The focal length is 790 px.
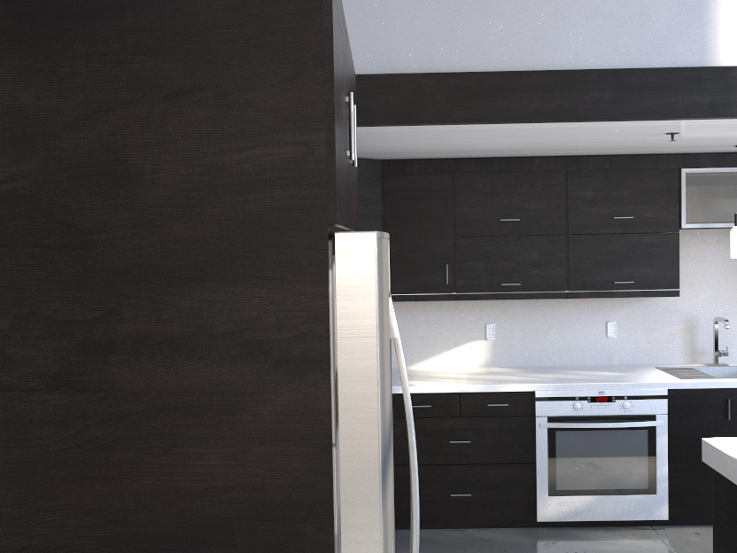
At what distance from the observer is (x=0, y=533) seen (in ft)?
3.77

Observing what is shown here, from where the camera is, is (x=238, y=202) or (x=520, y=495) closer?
(x=238, y=202)

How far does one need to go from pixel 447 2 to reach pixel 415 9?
5.0 inches

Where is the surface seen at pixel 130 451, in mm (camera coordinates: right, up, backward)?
(-344, -253, -1140)

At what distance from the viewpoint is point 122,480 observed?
1141 mm

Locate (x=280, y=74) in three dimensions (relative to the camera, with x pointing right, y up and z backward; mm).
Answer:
(-125, 285, -1111)

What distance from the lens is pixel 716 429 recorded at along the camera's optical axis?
15.4ft

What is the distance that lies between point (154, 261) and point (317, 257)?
23 cm

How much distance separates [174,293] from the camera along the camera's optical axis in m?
1.13

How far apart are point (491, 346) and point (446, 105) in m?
2.70

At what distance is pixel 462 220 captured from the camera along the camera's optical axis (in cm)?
501

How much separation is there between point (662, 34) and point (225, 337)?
2.49m

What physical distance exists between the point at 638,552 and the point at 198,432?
3903mm

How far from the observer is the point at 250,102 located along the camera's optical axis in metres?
1.11

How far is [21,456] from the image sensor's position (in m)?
1.14

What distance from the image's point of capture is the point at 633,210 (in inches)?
196

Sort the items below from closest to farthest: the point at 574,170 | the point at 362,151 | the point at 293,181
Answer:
the point at 293,181 → the point at 362,151 → the point at 574,170

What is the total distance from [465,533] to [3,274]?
4.05 m

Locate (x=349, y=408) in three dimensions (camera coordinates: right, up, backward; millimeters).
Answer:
(-28, -191, -1144)

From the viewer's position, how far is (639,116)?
2.97 metres

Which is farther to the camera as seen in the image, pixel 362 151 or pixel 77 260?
pixel 362 151

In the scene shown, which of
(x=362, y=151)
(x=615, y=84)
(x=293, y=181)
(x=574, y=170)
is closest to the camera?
(x=293, y=181)
